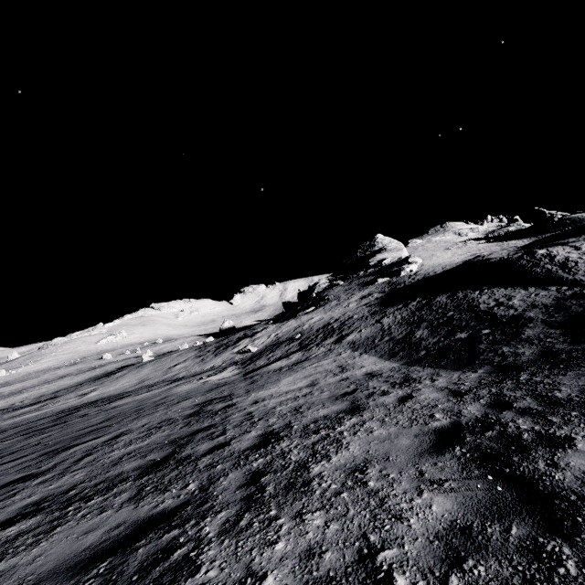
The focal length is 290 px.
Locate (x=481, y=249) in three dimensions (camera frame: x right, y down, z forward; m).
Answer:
(31.44, -7.23, 48.72)

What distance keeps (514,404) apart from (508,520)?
10.3 ft

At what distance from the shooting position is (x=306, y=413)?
6879 mm

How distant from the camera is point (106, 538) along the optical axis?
3.38m

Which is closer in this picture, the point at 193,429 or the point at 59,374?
the point at 193,429

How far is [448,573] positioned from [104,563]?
10.4ft

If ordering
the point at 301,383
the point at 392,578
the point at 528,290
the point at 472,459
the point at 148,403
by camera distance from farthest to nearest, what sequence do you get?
the point at 528,290 → the point at 148,403 → the point at 301,383 → the point at 472,459 → the point at 392,578

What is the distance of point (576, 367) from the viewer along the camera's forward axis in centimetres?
584

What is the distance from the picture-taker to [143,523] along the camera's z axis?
139 inches

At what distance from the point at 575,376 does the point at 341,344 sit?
43.8 ft

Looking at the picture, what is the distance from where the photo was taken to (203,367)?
85.5 feet

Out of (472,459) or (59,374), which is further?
(59,374)

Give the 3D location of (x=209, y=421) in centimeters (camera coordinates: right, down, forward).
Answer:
(-230, 360, 814)

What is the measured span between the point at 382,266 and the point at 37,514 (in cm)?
5539

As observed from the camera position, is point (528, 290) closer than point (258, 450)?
No

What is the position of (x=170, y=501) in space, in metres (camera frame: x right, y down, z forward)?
(-1.64, 2.80, 3.93)

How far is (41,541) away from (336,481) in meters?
3.79

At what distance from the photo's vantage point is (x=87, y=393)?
92.9 feet

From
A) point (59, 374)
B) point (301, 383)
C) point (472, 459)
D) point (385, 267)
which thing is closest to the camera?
point (472, 459)

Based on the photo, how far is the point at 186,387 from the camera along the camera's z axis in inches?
687

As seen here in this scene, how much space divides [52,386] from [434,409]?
54785mm

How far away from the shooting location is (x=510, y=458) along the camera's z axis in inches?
126

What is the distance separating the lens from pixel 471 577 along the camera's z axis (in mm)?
1911
